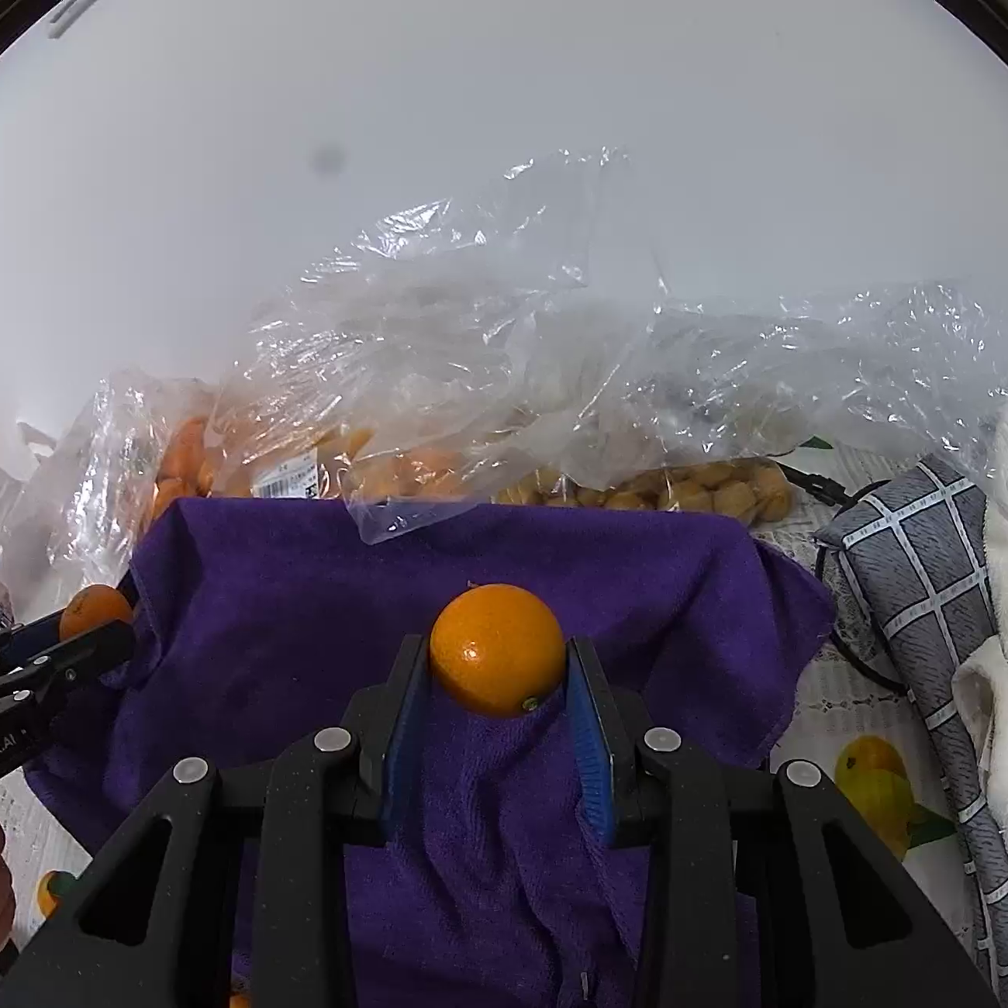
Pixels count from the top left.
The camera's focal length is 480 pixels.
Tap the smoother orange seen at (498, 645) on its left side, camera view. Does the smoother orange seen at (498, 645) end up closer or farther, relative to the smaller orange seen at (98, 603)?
farther
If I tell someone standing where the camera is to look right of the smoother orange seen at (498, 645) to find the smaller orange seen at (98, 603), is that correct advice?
no
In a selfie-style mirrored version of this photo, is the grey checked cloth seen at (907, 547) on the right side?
no
